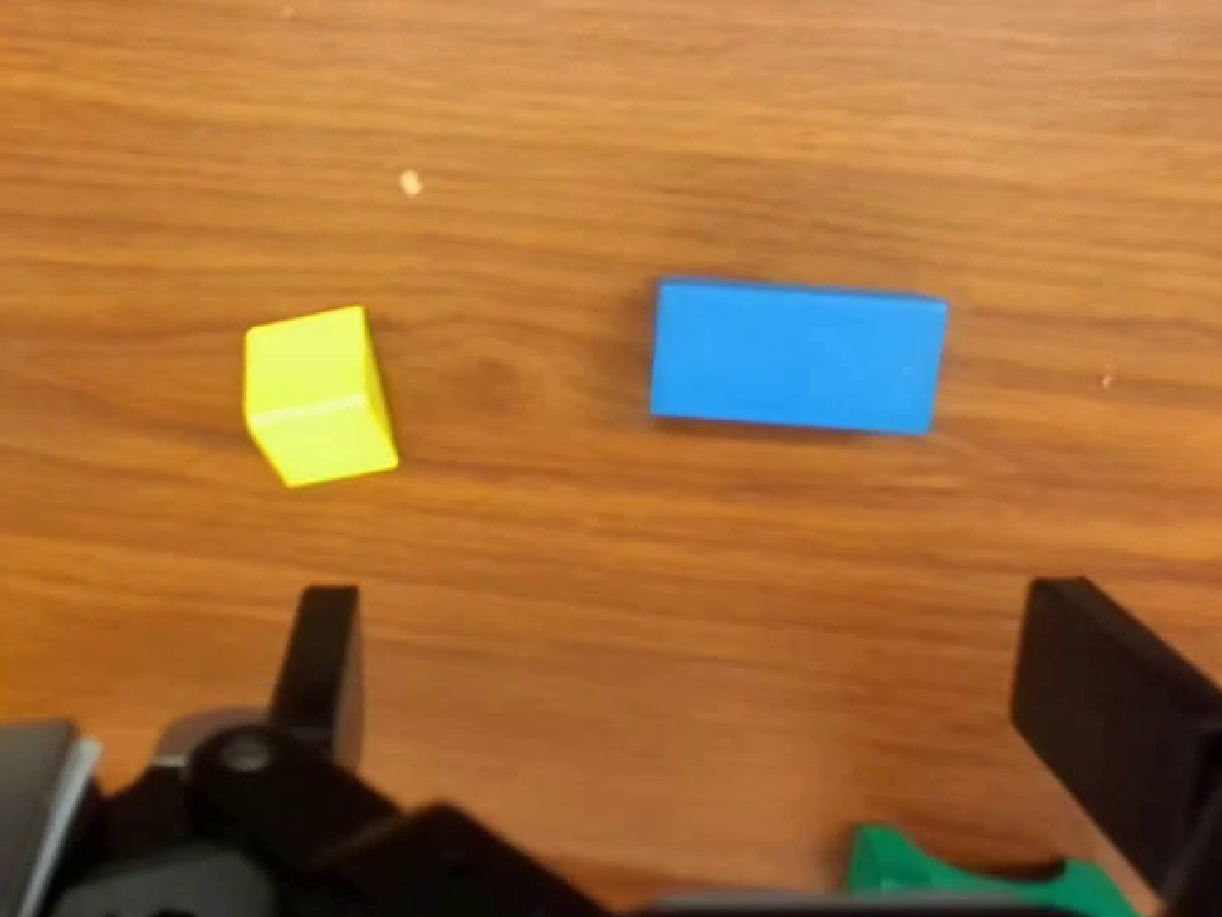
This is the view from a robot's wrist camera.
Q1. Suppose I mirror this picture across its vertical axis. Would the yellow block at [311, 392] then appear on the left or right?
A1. right

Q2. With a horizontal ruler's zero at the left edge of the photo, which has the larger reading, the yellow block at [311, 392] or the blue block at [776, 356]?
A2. the blue block

